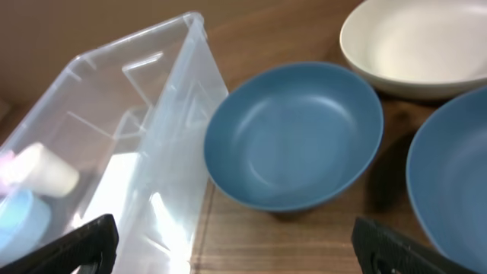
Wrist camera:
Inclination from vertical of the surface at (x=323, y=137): 89°
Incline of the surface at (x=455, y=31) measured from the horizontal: 3°
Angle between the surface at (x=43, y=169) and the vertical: 15°
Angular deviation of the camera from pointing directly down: 43°
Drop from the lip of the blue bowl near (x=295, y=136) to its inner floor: 0.045 m
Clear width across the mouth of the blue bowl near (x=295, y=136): 0.193 m
